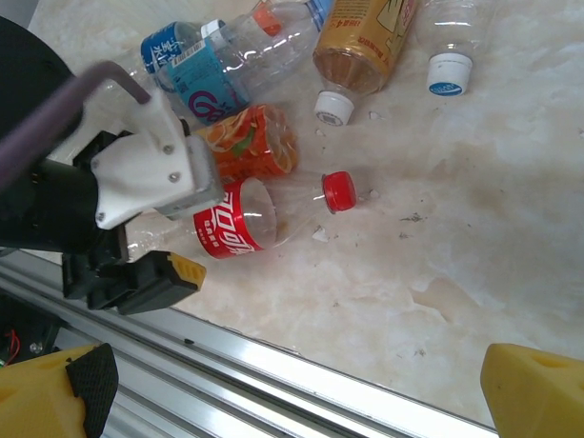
Please tell me the depth of pixel (142, 24) as seen from the camera.
about 42 cm
what's the real distance pixel (41, 62) to pixel (474, 252)
about 28 cm
What is the Euclidean distance between the cola bottle at (230, 227) and pixel (426, 281)?
about 16 cm
distance camera the cola bottle at (230, 227)
about 30 cm
